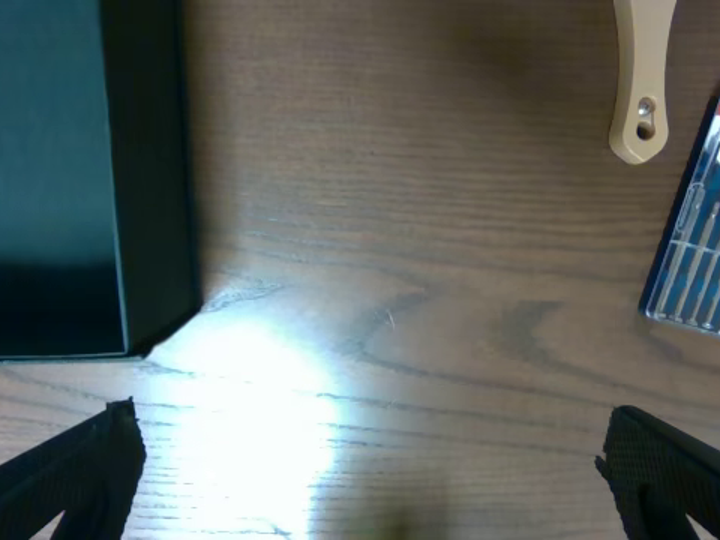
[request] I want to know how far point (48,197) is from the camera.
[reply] 27.1 centimetres.
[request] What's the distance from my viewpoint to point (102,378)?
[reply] 29.0 centimetres.
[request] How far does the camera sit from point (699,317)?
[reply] 27.5 centimetres.
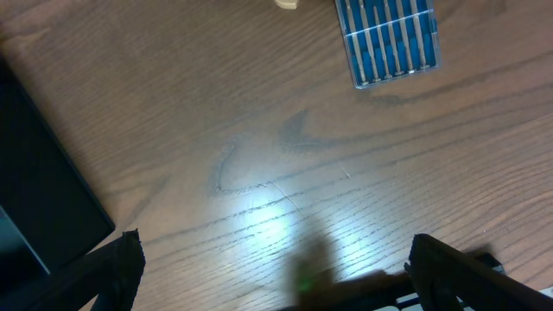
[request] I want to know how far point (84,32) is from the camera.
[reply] 26.7 centimetres.
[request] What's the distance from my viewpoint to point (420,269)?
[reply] 8.8 centimetres.
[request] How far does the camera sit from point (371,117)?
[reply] 25.7 centimetres.
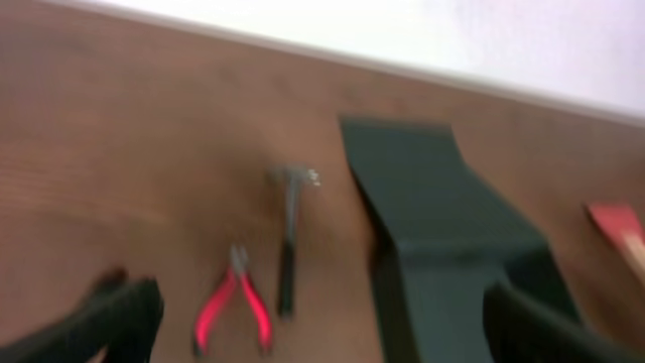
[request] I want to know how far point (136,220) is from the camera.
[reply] 34.5 centimetres.
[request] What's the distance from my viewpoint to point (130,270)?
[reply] 32.0 centimetres.
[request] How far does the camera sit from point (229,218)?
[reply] 37.3 centimetres.
